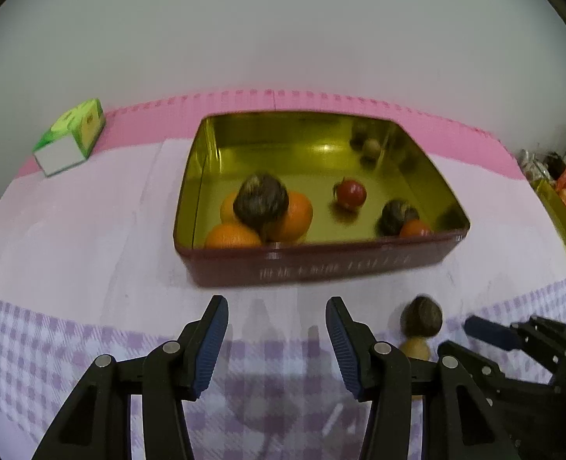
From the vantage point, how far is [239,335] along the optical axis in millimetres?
151

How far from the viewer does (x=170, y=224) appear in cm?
20.3

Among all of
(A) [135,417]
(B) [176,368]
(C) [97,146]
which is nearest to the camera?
(B) [176,368]

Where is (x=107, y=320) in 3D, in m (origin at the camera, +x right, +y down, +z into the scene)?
(-0.139, 0.071, 0.142)

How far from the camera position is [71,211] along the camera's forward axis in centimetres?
20.5

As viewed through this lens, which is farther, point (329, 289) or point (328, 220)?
point (328, 220)

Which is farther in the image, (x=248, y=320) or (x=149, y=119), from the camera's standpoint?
(x=149, y=119)

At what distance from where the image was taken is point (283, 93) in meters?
0.381

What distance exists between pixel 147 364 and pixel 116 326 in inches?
4.74

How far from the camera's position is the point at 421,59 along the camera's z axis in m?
0.319

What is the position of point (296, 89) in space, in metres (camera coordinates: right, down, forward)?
(0.026, -0.260, 0.388)

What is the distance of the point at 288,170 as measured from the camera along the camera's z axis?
0.841 feet

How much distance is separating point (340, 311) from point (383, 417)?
5.8cm

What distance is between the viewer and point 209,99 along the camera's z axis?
361mm

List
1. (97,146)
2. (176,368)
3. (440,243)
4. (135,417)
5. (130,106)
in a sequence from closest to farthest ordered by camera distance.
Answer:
(176,368) → (135,417) → (440,243) → (97,146) → (130,106)

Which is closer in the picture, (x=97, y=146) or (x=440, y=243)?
(x=440, y=243)

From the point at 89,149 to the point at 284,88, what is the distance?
1.160 feet

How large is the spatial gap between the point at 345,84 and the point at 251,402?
18.92 inches

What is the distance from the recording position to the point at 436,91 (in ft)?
1.211

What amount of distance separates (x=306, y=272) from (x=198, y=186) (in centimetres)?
13.3

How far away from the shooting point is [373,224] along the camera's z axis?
219 mm

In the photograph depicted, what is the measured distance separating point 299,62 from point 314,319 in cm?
40.3

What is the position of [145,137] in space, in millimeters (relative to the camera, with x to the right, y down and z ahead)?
(-201, -139, 294)
